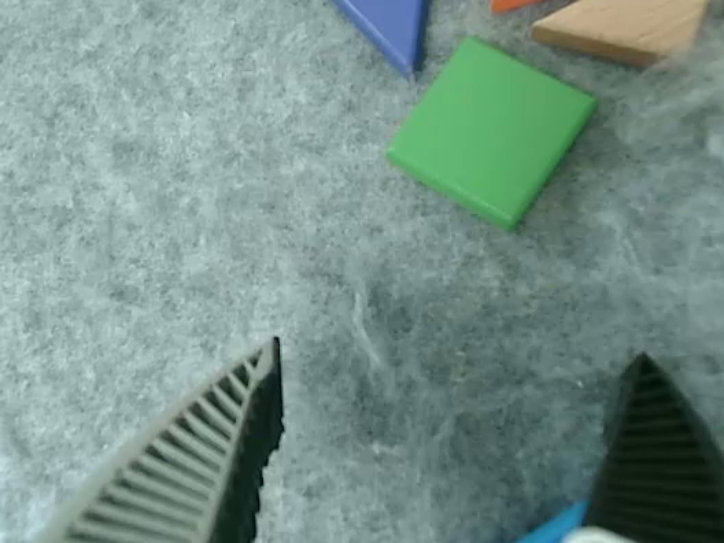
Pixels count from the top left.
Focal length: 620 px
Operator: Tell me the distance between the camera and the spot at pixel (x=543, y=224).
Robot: Roughly 14.8 cm.
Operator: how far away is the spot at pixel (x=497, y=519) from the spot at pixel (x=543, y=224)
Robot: Estimated: 6.8 cm.
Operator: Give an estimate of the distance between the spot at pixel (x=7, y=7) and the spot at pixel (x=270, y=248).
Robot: Best guess: 12.6 cm.
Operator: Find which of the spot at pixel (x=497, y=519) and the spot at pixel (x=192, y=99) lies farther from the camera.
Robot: The spot at pixel (x=192, y=99), I'd say.
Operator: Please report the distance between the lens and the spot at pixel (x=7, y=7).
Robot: Looks like 19.8 cm.
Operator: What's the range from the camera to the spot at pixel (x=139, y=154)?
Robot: The camera is 17.6 cm from the spot at pixel (x=139, y=154).
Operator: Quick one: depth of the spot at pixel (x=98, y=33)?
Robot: 18.8 cm or so.
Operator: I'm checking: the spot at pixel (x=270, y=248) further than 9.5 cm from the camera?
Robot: Yes
